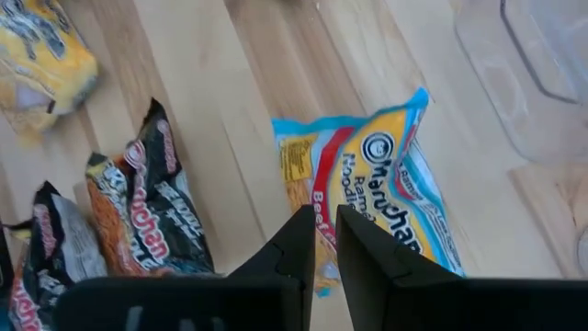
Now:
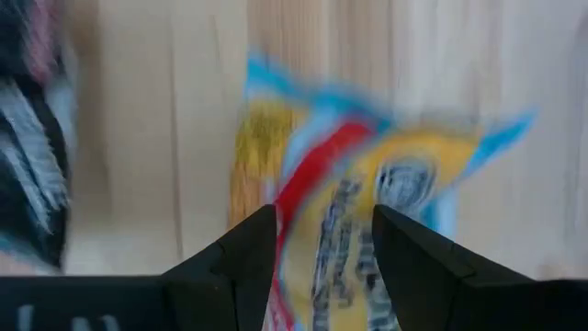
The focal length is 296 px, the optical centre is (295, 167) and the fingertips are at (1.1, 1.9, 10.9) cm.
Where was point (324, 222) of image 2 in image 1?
[343, 179]
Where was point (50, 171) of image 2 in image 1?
[188, 216]
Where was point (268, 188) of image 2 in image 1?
[308, 181]
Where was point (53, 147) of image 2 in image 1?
[186, 203]
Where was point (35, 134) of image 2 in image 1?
[177, 198]
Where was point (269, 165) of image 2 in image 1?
[305, 169]
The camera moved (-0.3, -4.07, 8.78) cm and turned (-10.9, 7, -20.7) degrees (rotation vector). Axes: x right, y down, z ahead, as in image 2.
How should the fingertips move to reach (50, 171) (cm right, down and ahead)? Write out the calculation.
Same point in image 1: (188, 216)
Lens distortion: small
Corrected for the turn = (188, 216) rotated by (10.9, -7, 20.7) degrees = (145, 112)
Disparity in x = 145 - 50 = 95 px
Pixels from centre = 145 - 295 = -150 px
Depth = (focal length * move right - pixels from centre * move ahead) / disparity = (296 * (-0.3) - (-150) * 8.78) / 95 = (-88.8 - (-1317)) / 95 = 1228.2 / 95 = 12.9 cm
Right of the camera = (x - centre x) * depth / focal length = (50 - 295) * 12.9 / 296 = -10.7 cm
Down from the camera = (y - centre y) * depth / focal length = (171 - 167) * 12.9 / 296 = 0.2 cm
Offset = (right, down, depth) - fingertips = (-10.7, 0.2, 12.9) - (1.1, 1.9, 10.9) = (-11.8, -1.7, 2.0) cm
Would the fingertips close on that exact spot? no
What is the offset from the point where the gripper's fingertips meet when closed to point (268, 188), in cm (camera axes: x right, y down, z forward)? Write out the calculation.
Same point in image 1: (308, 181)
Lens distortion: small
Corrected for the turn = (308, 181) rotated by (10.9, -7, 20.7) degrees = (277, 123)
Disparity in y = 123 - 188 = -65 px
Pixels from centre = 123 - 167 = -44 px
Depth = (focal length * move down - pixels from centre * move ahead) / disparity = (296 * (-4.07) - (-44) * 8.78) / (-65) = (-1204.72 - (-386.32)) / (-65) = -818.4 / (-65) = 12.6 cm
Right of the camera = (x - centre x) * depth / focal length = (268 - 295) * 12.6 / 296 = -1.1 cm
Down from the camera = (y - centre y) * depth / focal length = (188 - 167) * 12.6 / 296 = 0.9 cm
Offset = (right, down, depth) - fingertips = (-1.1, 0.9, 12.6) - (1.1, 1.9, 10.9) = (-2.2, -1.0, 1.7) cm
Would the fingertips close on that exact spot? no
